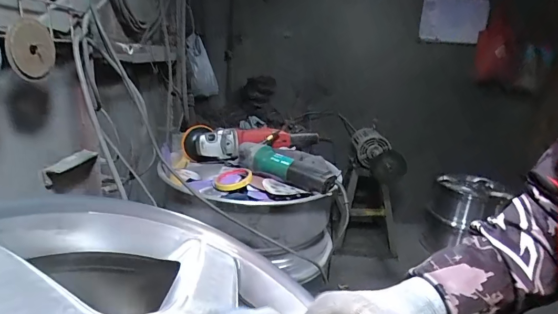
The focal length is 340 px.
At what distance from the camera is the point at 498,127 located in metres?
2.192

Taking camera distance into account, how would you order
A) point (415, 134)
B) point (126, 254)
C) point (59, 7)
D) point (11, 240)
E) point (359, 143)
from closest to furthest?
1. point (11, 240)
2. point (126, 254)
3. point (59, 7)
4. point (359, 143)
5. point (415, 134)

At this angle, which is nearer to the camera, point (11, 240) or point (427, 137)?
point (11, 240)

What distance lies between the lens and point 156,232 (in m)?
0.427

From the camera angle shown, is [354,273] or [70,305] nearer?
[70,305]

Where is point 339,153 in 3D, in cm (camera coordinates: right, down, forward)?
(34.9, -2.0, 196.3)

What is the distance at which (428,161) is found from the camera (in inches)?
90.06

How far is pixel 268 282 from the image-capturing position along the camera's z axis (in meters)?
0.465

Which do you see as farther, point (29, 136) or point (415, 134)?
point (415, 134)

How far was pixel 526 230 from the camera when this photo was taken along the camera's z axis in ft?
1.100

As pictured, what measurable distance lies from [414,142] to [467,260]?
2033 mm

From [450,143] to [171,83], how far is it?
1857mm

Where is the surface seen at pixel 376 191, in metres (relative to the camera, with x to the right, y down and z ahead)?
(0.619, 0.222, 2.169)

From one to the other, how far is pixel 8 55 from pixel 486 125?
2.433m

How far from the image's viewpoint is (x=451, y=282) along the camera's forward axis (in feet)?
0.995

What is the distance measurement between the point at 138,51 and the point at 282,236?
600 mm

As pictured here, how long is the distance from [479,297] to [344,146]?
1682 millimetres

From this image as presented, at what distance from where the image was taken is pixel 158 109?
1.165 meters

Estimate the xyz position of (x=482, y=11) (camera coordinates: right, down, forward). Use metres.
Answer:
(1.209, -0.865, 2.032)

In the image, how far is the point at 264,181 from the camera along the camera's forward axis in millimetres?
804

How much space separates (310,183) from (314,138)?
326mm

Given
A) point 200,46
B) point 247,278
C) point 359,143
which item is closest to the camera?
point 247,278

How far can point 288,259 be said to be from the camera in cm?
81.7
